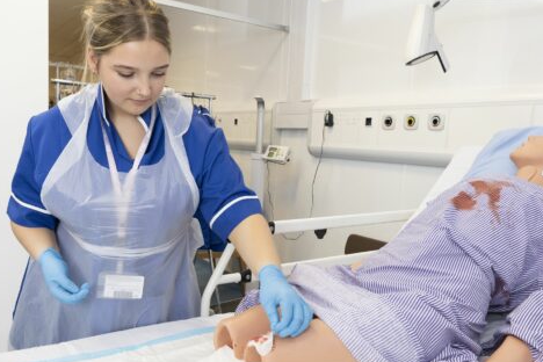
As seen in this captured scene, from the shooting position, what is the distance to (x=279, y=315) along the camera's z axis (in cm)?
91

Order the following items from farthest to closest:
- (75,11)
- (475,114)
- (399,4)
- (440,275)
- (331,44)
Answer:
(75,11), (331,44), (399,4), (475,114), (440,275)

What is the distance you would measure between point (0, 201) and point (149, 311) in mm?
1235

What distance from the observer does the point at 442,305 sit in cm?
92

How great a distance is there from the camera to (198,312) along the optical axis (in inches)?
51.1

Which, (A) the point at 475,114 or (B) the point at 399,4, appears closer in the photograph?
(A) the point at 475,114

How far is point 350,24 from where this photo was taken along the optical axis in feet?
8.79

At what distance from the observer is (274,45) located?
10.9ft

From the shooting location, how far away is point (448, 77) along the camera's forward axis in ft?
7.02

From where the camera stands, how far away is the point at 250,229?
3.51 feet

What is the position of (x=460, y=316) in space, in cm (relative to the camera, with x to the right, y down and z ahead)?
(38, 27, 95)

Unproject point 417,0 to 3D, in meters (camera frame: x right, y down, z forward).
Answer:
(0.72, -0.89, 2.30)

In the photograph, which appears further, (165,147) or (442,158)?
(442,158)

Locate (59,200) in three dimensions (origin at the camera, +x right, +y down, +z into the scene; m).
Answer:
(-0.48, 0.04, 1.03)

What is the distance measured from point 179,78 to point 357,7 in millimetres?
2559

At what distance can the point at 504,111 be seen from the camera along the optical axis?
1.85 metres

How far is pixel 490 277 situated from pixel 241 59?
9.85ft

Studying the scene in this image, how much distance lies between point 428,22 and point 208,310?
45.1 inches

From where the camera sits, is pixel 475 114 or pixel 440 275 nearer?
pixel 440 275

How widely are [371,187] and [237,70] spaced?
1.77 m

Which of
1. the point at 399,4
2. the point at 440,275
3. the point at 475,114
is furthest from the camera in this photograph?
the point at 399,4

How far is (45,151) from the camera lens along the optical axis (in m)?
1.04

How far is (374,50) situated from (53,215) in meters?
1.96
